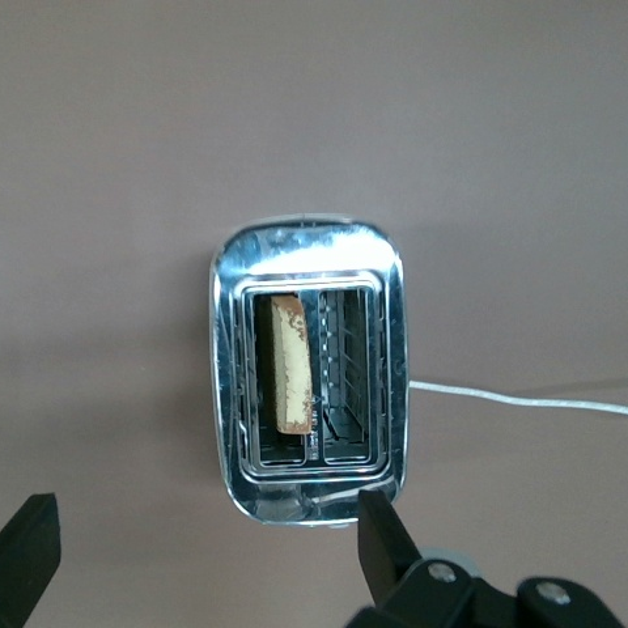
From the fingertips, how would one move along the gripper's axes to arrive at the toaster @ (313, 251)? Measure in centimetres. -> 6.7 cm to the right, 8.2 cm up and 23.6 cm forward.
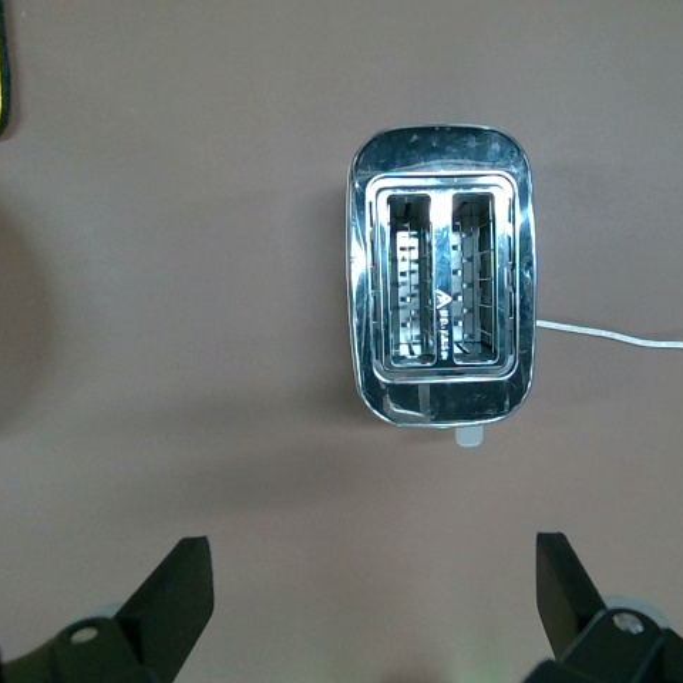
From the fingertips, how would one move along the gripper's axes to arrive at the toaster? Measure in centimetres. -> 3.9 cm to the right, 8.1 cm up and 30.0 cm forward.
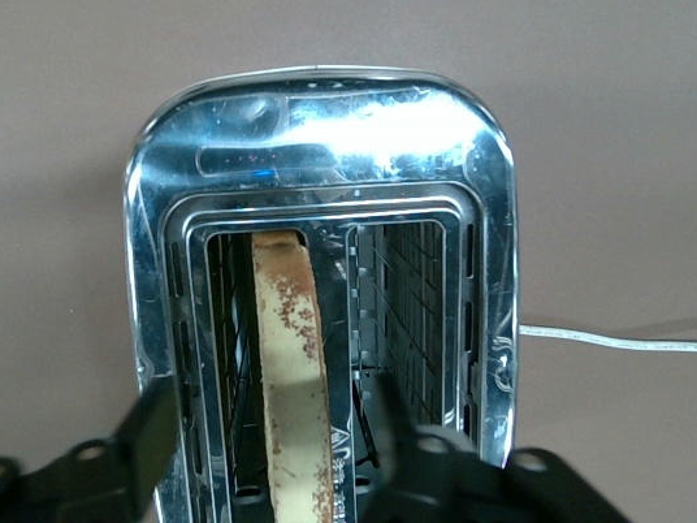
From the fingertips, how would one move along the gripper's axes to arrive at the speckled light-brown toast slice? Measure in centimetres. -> 0.5 cm to the right, 1.0 cm up and 0.0 cm back.
